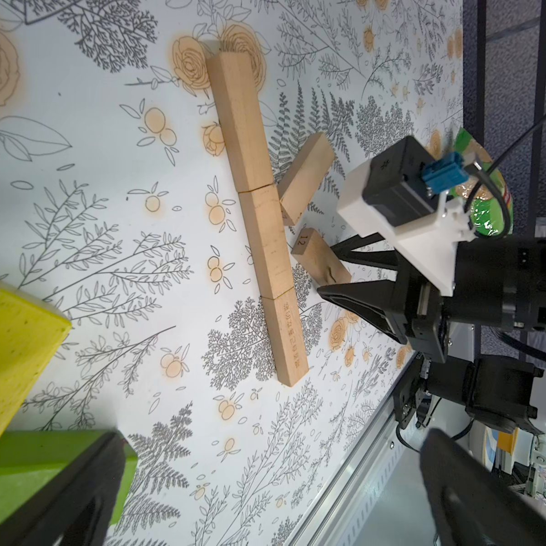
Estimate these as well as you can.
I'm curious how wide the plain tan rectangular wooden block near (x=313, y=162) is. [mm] Around 29 millimeters across.
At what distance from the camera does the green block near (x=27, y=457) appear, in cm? Maybe 12 centimeters.
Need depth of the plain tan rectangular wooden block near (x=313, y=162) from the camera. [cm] The camera is 24 centimeters from the plain tan rectangular wooden block near (x=313, y=162).
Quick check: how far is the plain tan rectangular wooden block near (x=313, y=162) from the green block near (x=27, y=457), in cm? ~23 centimeters
